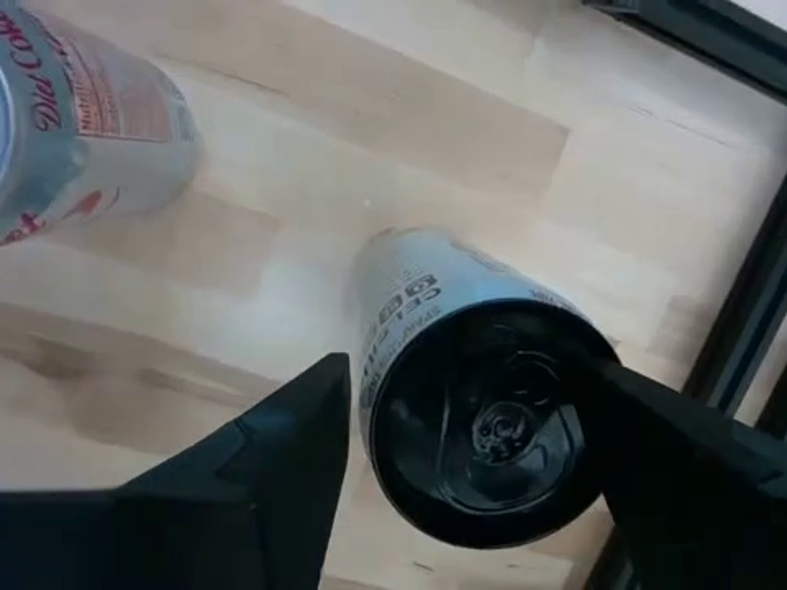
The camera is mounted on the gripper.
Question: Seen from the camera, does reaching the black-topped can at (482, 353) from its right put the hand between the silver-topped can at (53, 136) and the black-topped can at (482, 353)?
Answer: no

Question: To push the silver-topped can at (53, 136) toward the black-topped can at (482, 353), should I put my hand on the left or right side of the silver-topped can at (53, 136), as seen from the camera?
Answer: left

